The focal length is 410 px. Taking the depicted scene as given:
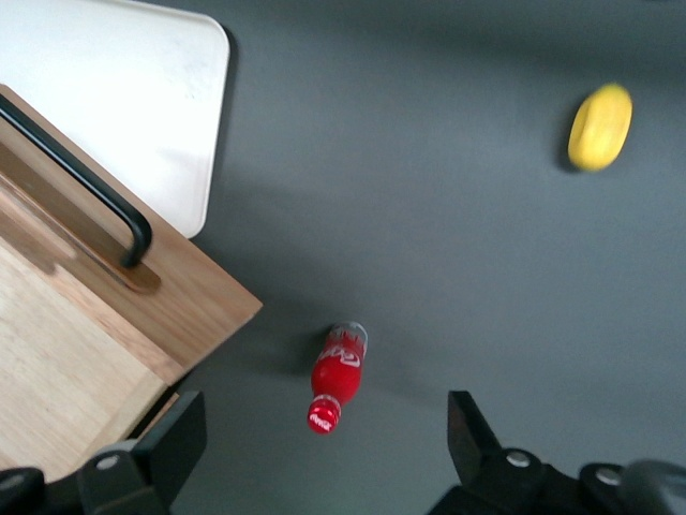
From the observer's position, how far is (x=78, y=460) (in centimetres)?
36.1

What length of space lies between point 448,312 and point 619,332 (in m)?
0.21

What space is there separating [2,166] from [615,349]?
631 mm

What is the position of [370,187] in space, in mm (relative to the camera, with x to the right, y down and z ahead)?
(27, -87, 507)

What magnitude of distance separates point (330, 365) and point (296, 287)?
0.476 feet

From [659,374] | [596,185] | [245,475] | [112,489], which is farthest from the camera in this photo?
[245,475]

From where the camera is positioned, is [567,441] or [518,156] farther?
[567,441]

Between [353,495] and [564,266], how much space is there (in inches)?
17.07

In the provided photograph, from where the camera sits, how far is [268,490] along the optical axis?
0.61 meters

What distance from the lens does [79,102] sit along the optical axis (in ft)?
1.70

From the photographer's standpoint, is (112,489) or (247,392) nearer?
(112,489)

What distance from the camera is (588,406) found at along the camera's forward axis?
1.753 feet

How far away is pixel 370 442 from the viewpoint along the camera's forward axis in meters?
0.58

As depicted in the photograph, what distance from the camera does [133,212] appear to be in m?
0.26

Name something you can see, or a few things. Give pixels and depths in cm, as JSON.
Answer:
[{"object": "handle", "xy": [75, 172], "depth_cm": 24.4}]

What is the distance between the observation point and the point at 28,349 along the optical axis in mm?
352

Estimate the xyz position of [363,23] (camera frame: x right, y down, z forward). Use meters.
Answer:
(0.018, -0.269, 0.470)

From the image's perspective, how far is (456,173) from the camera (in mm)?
493
